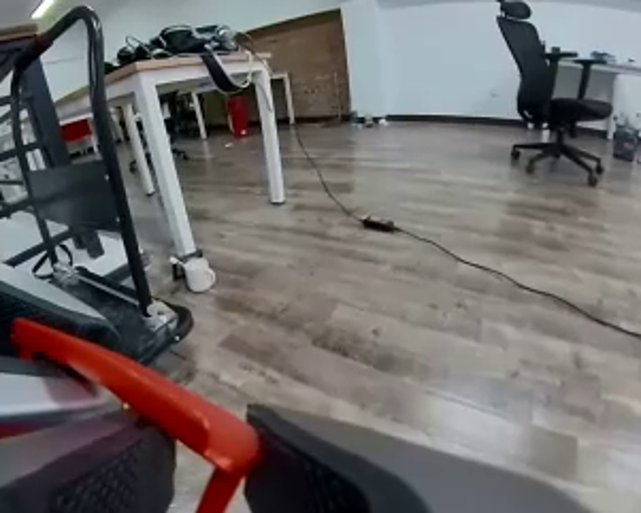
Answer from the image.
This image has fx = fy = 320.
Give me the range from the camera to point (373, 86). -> The depth is 401.2 cm.
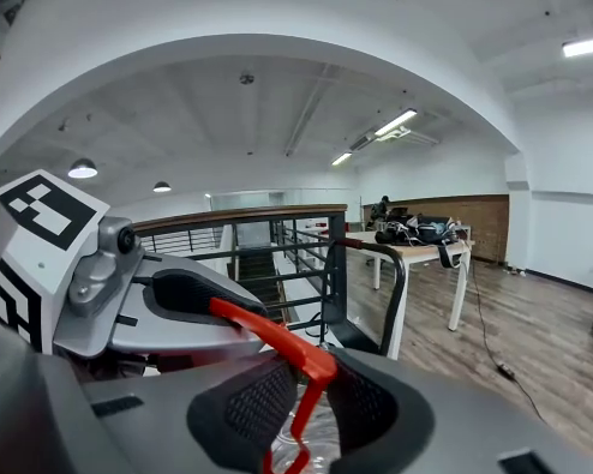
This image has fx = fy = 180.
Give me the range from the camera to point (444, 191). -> The depth is 380.8 cm.
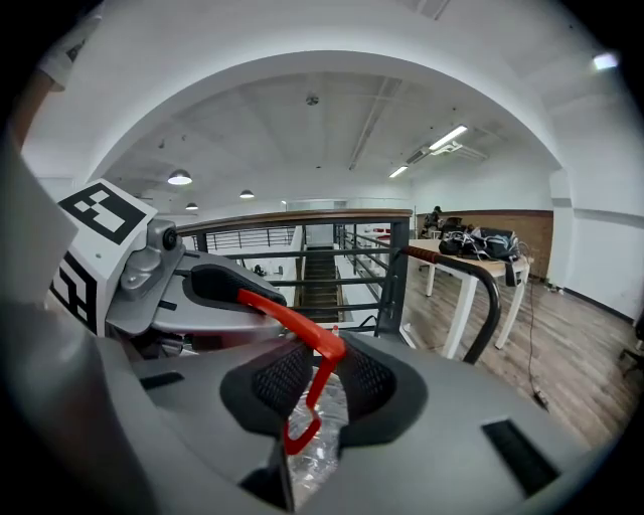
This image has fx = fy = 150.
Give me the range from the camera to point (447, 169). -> The depth is 397.6 cm.
